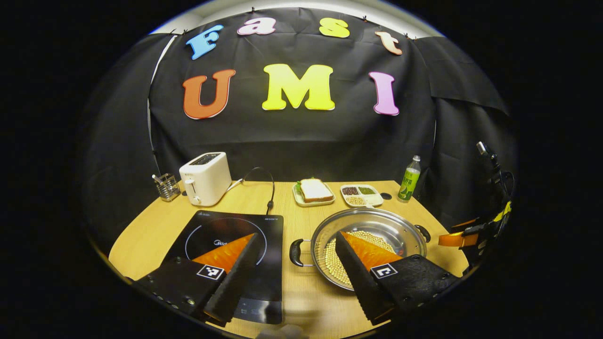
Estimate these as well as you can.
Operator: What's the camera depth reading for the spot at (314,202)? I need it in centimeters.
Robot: It's 49.9 cm away.
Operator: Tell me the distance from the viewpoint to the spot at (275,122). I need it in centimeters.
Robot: Looks like 64.8 cm.
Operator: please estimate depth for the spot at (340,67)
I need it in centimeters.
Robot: The spot at (340,67) sits about 56.8 cm away.
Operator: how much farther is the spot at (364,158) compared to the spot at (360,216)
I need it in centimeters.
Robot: My estimate is 38.6 cm.
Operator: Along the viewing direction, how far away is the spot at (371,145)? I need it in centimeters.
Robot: 71.9 cm, roughly.
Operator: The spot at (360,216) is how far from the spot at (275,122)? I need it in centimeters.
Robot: Just about 55.8 cm.
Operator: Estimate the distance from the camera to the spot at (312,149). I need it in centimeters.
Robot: It's about 70.4 cm away.
